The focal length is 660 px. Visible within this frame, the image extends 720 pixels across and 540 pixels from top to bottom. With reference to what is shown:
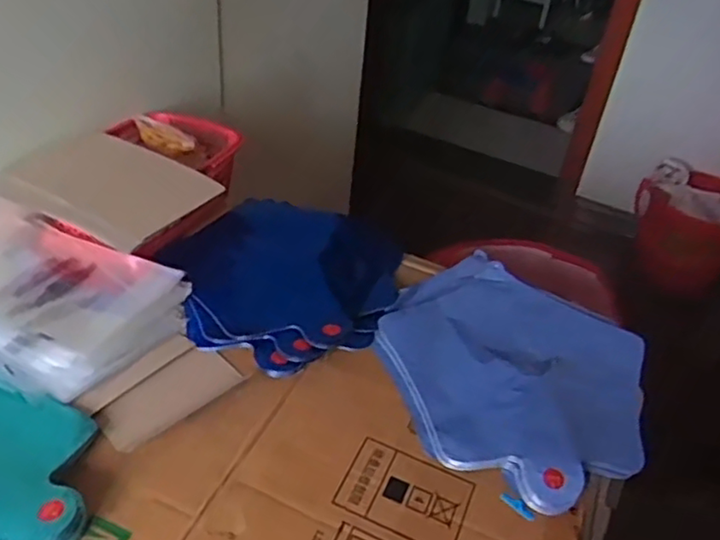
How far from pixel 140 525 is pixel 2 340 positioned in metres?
0.209

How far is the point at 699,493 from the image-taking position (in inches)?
58.77

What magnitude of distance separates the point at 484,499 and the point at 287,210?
1.340 feet

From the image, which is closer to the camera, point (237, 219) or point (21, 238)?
point (21, 238)

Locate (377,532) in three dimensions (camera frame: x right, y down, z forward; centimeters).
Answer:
(1.3, 18.7, 46.9)

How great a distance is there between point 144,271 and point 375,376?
0.814 ft

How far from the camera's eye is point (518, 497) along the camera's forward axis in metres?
0.508

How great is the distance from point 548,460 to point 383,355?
168 millimetres

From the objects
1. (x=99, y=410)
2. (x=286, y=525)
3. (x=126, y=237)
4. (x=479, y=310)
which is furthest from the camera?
(x=479, y=310)

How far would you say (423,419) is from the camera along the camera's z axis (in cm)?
54.4

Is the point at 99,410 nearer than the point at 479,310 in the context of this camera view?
Yes

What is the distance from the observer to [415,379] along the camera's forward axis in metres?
0.571

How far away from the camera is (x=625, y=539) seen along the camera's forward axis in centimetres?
148.2

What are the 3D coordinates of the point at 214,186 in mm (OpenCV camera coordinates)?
(-143, -82, 650)

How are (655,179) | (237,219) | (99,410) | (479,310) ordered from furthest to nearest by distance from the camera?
(655,179) > (237,219) > (479,310) > (99,410)

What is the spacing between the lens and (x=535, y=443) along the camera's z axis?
0.528 m

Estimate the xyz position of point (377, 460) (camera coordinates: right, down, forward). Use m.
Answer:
(0.014, 0.149, 0.514)

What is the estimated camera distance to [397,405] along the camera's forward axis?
0.562 meters

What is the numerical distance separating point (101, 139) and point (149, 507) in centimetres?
40.7

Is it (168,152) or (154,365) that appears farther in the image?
(168,152)

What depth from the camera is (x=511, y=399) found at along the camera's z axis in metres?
0.565

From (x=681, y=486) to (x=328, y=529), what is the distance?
1.322m

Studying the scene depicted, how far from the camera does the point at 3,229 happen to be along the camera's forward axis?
2.216 feet
